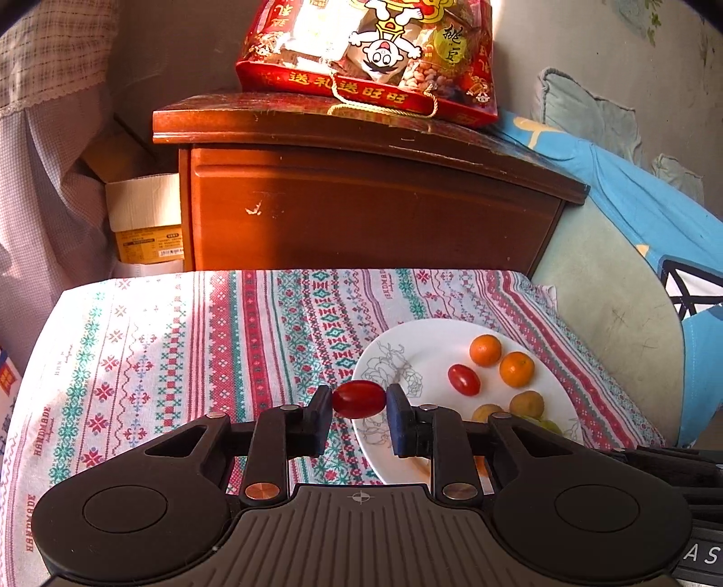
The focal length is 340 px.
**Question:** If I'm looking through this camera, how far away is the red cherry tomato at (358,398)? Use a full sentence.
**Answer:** The red cherry tomato at (358,398) has a depth from the camera of 5.6 inches.

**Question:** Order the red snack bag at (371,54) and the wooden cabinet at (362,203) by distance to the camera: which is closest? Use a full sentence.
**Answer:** Looking at the red snack bag at (371,54) and the wooden cabinet at (362,203), the camera sits closer to the wooden cabinet.

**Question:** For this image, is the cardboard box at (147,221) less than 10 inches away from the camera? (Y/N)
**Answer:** N

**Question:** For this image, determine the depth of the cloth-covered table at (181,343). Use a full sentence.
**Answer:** The depth of the cloth-covered table at (181,343) is 9.6 inches.

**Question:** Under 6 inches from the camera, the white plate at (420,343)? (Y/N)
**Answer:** N

